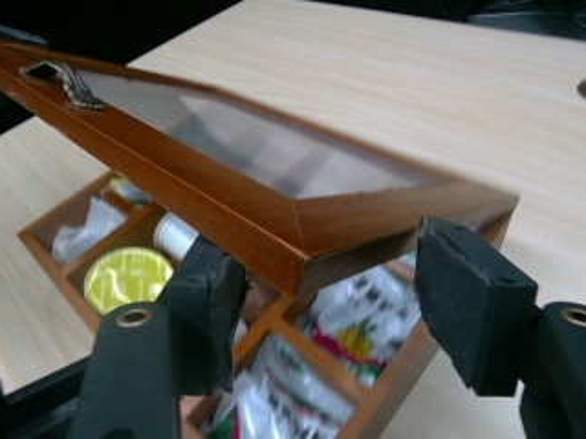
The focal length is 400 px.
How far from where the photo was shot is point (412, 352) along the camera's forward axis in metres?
0.174

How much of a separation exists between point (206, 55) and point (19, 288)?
372 millimetres

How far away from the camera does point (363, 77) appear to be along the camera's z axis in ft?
1.430

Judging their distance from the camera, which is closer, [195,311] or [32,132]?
[195,311]

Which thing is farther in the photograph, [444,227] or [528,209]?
[528,209]

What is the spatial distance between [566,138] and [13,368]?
17.62 inches

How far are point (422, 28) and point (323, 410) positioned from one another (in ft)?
1.552

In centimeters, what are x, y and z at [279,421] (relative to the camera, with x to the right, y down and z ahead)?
(-0.6, 9.2, 18.0)

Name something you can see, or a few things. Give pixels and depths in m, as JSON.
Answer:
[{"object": "small metal handle", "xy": [68, 79], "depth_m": 0.171}]

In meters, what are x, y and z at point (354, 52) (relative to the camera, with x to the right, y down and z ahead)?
(0.074, -0.203, 0.480)

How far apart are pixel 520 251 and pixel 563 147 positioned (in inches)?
4.69

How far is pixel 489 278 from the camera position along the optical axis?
2.73 inches

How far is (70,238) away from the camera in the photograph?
0.292m

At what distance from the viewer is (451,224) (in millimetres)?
92

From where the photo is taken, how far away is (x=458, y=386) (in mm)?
211

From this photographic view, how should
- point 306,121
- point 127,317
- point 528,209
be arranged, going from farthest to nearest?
point 306,121
point 528,209
point 127,317

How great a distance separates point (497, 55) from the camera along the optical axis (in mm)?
424

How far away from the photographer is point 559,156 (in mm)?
311
